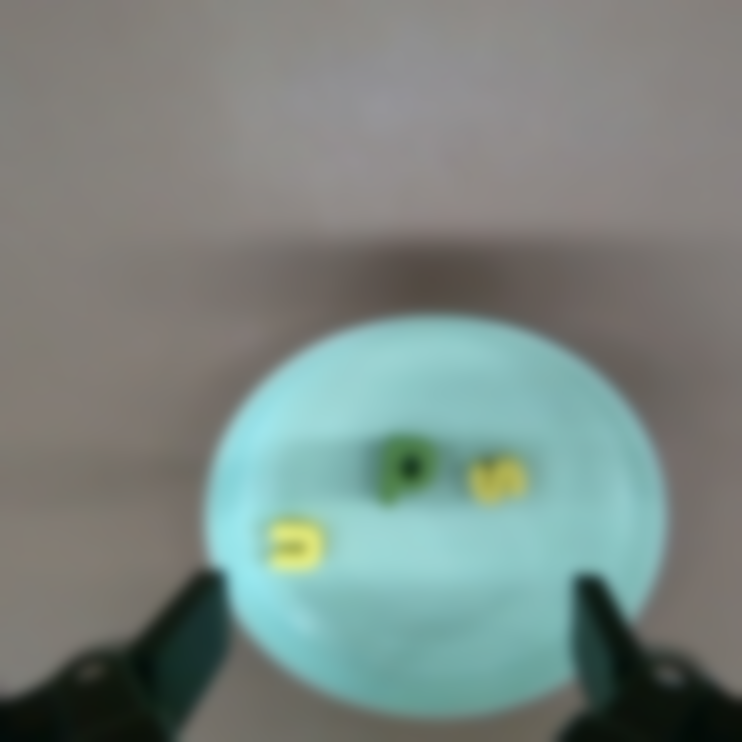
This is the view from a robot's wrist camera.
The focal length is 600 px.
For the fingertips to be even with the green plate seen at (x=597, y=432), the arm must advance 10 centimeters.
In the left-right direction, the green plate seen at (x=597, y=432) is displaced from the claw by 8 centimeters right.
